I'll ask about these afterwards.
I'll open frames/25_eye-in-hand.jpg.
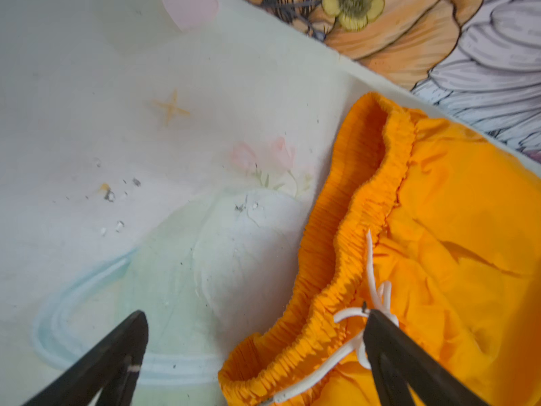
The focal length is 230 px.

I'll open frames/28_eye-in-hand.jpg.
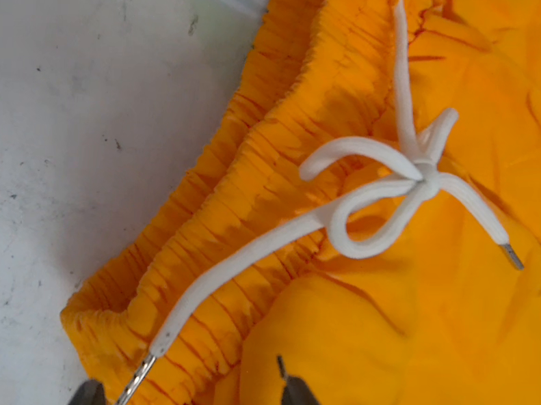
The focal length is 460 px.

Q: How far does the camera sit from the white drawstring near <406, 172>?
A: I'd say 156 millimetres.
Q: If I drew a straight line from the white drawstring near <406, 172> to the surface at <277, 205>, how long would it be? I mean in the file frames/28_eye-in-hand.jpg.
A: My estimate is 42 millimetres.
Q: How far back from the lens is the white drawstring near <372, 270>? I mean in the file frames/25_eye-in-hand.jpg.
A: 193 millimetres or so.
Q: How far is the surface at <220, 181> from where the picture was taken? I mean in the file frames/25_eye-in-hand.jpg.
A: Looks like 188 millimetres.
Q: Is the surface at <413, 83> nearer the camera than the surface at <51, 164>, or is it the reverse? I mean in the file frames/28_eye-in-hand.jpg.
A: The surface at <51, 164> is closer.
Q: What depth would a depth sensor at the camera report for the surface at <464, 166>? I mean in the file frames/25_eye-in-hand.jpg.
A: Close to 251 millimetres.
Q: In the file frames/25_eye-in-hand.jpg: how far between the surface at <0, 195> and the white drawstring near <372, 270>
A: I get 268 millimetres.
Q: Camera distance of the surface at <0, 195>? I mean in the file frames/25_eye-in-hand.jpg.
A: I'd say 135 millimetres.
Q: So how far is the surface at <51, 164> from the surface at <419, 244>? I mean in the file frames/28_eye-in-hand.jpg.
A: Best guess: 142 millimetres.
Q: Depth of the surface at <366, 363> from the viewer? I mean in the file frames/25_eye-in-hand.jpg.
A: It's about 149 millimetres away.
